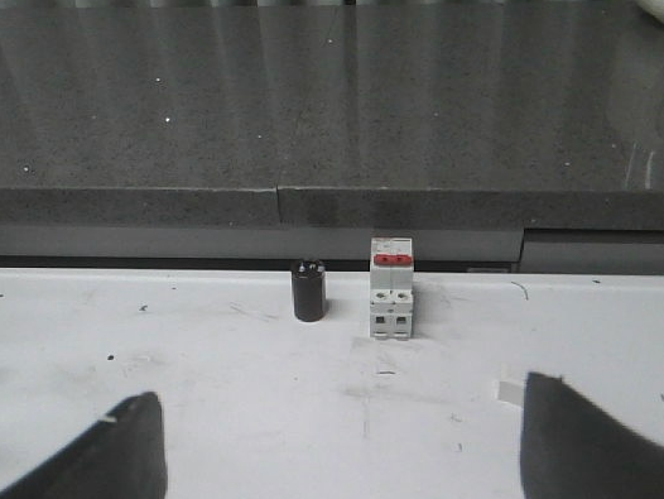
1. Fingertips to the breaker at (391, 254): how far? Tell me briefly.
Estimated at 39.5 centimetres.
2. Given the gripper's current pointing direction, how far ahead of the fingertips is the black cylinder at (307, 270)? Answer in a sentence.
It's 39.5 centimetres.
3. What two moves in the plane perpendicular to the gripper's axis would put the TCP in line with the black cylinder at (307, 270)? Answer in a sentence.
You'd move 3.0 centimetres to the left and 11.8 centimetres down.
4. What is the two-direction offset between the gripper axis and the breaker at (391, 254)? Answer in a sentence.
To line the gripper up with the breaker at (391, 254) in its own frame, it should move 4.0 centimetres to the right and 9.8 centimetres down.
